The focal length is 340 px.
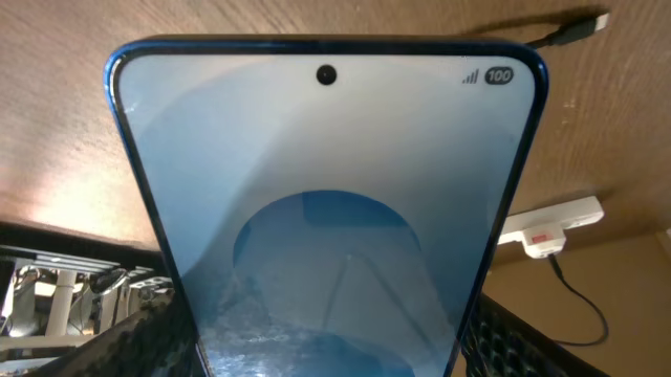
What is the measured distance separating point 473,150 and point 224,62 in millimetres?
48

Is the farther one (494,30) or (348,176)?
(494,30)

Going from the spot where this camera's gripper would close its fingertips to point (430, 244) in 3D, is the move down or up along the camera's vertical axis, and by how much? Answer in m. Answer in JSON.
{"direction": "up", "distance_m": 0.021}

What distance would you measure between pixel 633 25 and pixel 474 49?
0.21 m

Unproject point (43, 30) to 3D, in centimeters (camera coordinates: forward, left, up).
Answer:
(15.4, 13.4, 7.3)

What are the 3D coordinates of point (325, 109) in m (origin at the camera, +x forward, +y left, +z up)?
(0.061, 0.002, 0.014)

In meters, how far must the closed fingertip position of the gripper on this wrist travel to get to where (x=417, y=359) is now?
0.03

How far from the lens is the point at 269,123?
0.204 feet

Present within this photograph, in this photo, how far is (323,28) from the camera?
0.564 feet

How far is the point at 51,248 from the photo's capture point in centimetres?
36.5

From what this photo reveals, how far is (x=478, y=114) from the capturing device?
0.202 ft

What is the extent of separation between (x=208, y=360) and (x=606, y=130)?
35.6cm

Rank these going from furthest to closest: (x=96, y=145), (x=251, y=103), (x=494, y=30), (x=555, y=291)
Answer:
(x=555, y=291), (x=96, y=145), (x=494, y=30), (x=251, y=103)

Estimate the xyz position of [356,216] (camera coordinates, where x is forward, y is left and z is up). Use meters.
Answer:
(0.072, -0.004, -0.006)

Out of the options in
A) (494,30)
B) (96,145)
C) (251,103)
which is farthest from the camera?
(96,145)

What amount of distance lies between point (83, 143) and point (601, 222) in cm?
72.9

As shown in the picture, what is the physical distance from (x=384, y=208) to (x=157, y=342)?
59 mm

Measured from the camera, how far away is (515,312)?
2.576 ft

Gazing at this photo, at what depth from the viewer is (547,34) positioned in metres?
0.19

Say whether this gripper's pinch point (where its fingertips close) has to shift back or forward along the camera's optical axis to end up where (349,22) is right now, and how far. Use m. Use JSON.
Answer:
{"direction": "forward", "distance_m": 0.075}

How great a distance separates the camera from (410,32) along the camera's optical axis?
18.1cm

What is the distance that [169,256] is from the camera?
0.08m

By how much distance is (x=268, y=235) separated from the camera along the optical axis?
0.07 metres

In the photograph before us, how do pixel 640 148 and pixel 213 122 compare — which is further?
pixel 640 148

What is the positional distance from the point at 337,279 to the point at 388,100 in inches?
1.68

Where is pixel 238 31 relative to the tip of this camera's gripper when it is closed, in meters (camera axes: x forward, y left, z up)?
(0.072, 0.047, 0.111)

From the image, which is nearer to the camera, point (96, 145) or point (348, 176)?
point (348, 176)
